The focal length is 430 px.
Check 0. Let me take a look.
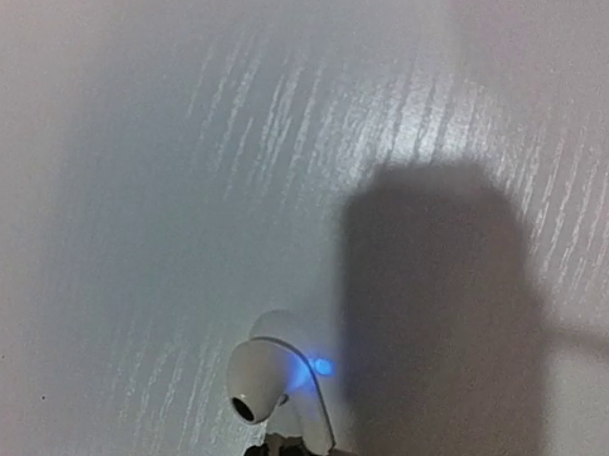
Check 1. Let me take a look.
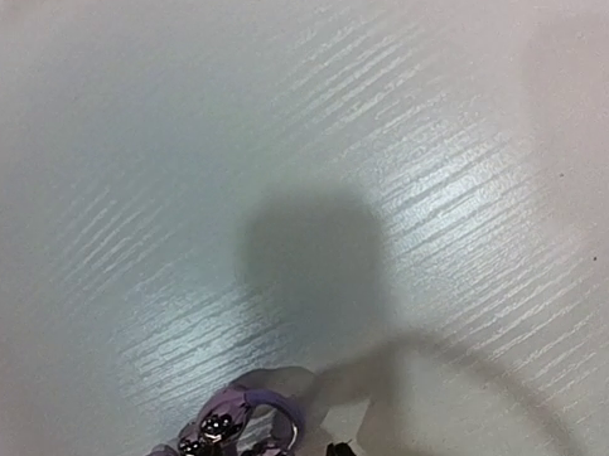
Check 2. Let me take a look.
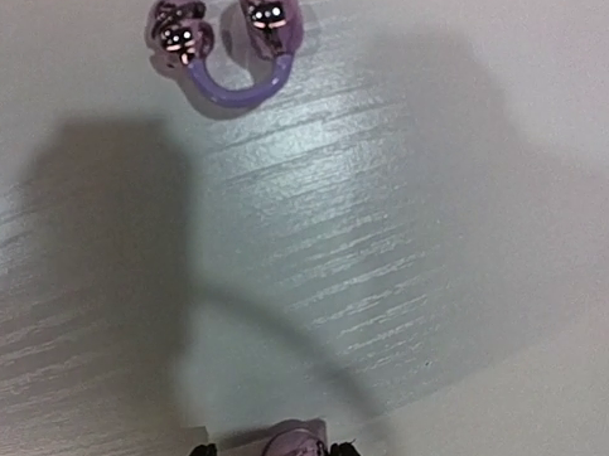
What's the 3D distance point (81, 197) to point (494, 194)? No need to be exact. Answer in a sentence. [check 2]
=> My estimate is 10cm.
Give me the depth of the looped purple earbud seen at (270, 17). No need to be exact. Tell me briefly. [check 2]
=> About 7cm from the camera.
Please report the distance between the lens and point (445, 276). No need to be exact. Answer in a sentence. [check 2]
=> I'd estimate 11cm.
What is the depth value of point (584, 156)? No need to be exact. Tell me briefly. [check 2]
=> Somewhere near 11cm.
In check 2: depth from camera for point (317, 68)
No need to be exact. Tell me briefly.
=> Roughly 9cm from the viewpoint.
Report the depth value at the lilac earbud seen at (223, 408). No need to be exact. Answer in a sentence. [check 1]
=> It's about 10cm away.
